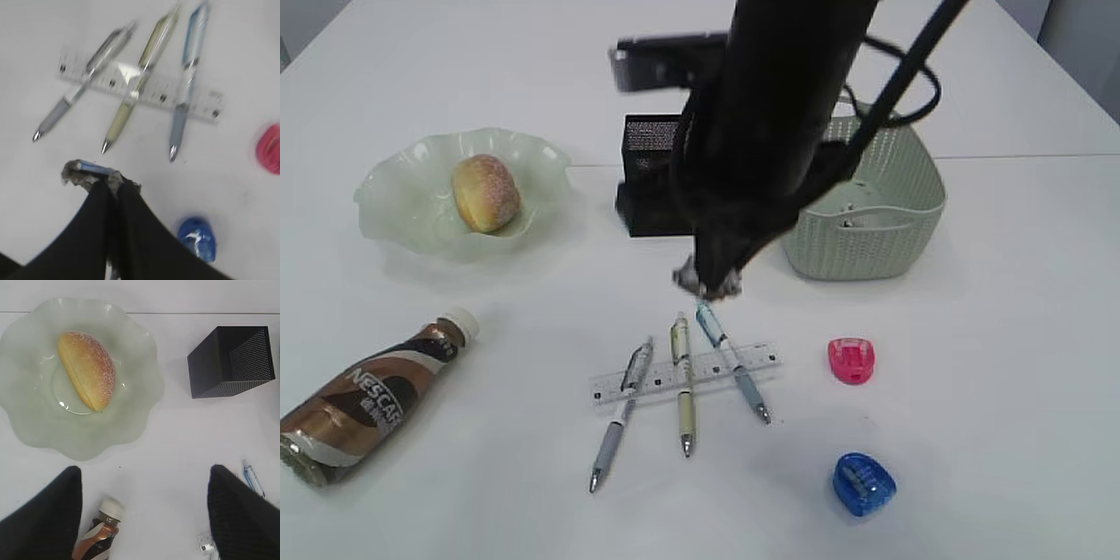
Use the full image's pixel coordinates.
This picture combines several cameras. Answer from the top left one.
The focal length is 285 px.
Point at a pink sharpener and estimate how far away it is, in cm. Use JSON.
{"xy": [278, 148], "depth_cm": 25.8}
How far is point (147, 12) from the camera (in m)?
0.266
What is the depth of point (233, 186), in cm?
28.6
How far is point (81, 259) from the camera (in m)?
0.067
